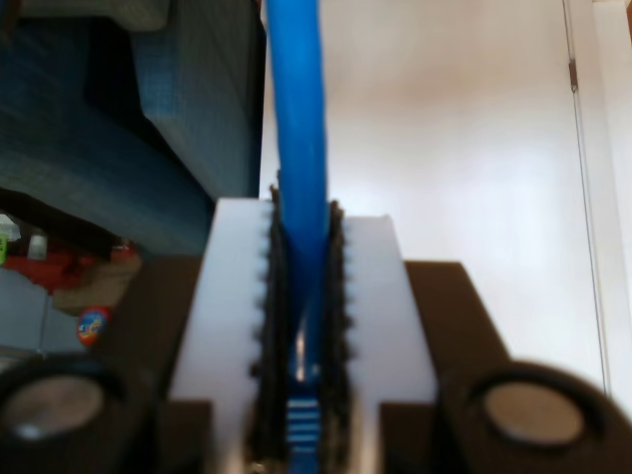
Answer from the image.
I'd like to know the distance between the point at 122,170 and the point at 448,244. Report lengths in m. Answer: 0.85
Checking: how far is the point at 602,179 from the point at 68,275? Report lengths in m. Answer: 2.78
Camera distance of the point at 602,179? Report lengths in m. Answer: 1.54
Say whether the point at 448,244 sits closer to the lens than the point at 68,275 does. Reply YES or NO. Answer: YES
From the camera, how far is the point at 122,170? Report lengths in m. Answer: 1.14
